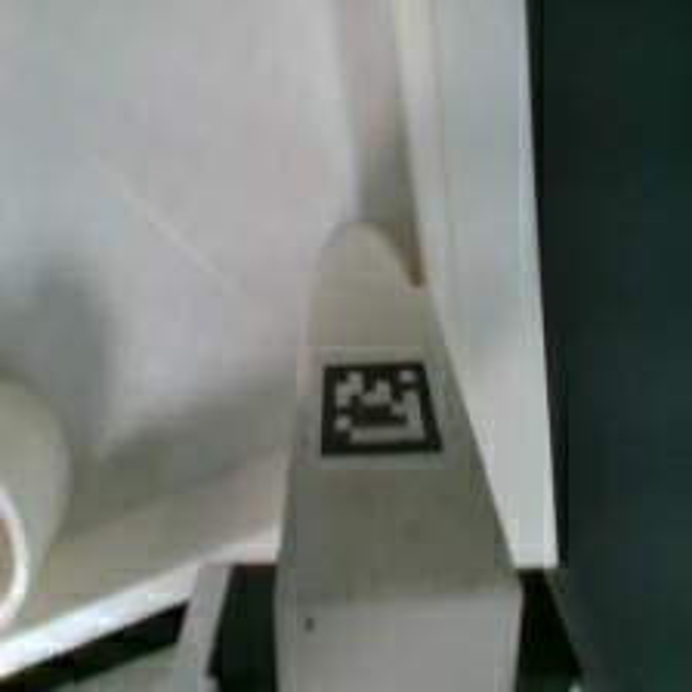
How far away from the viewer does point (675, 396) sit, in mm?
167 mm.
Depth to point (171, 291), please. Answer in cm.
15.5 cm.
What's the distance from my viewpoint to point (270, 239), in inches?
6.0 in.
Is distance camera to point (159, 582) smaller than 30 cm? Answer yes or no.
Yes.
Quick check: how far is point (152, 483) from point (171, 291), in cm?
3.9 cm.
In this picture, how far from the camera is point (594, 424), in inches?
6.6 in.
